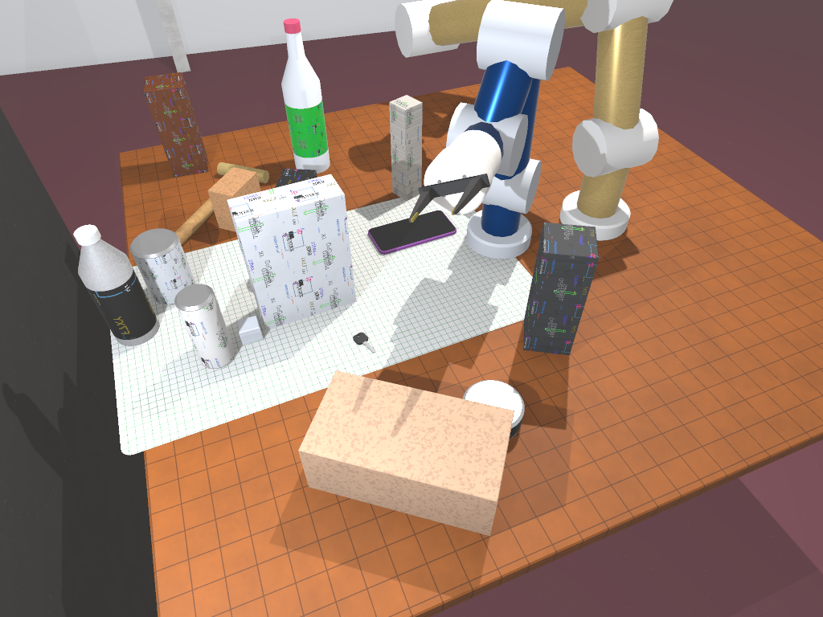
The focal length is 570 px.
What's the z-distance of the bottle at <304, 104> from the camera?

roughly 1119 mm

What's the range from the camera to the spot at <243, 283>?

roughly 992 mm

Can you tell how far the spot at <602, 616> is from the camera?

roughly 1294 mm

Give me the range from the camera to the box at <408, 451>.

roughly 657 mm

Range to the can at <161, 263>?

roughly 891 mm

What's the camera's distance to the spot at <361, 97>?

roughly 3110 mm

